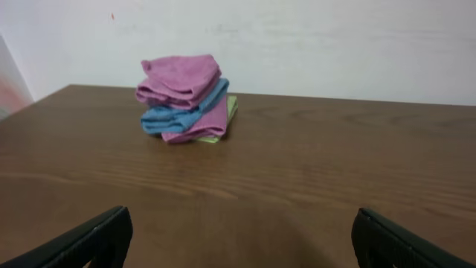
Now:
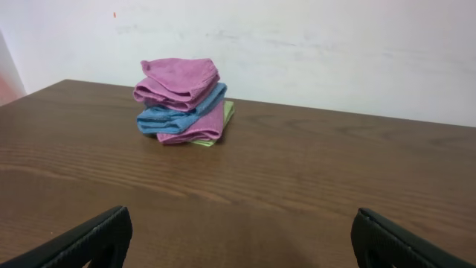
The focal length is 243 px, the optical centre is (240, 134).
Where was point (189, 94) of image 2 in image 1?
[191, 91]
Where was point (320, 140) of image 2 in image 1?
[325, 130]
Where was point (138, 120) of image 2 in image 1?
[142, 121]
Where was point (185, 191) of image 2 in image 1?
[192, 189]
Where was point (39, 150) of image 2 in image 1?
[48, 155]
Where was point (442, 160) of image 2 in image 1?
[453, 143]
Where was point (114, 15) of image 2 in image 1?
[112, 16]
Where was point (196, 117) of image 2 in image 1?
[200, 115]
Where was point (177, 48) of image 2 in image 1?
[177, 45]
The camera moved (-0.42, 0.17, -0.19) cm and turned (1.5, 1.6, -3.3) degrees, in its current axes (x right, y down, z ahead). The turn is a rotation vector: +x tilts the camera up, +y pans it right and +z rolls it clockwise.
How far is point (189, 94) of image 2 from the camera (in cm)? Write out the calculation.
In image 1: (191, 91)
Lens distortion: small
With the camera's turn undone = (191, 91) rotated by (-1.5, -1.6, 3.3) degrees = (187, 94)
Disparity in x = 187 - 189 = -2 px, too small to triangulate
Depth by eye: about 39.3 cm
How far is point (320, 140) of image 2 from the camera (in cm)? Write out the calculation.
In image 1: (325, 130)
Lens distortion: small
With the camera's turn undone = (325, 130) rotated by (-1.5, -1.6, 3.3) degrees = (317, 141)
Disparity in x = 317 - 320 = -3 px, too small to triangulate
Depth by eye: about 47.8 cm
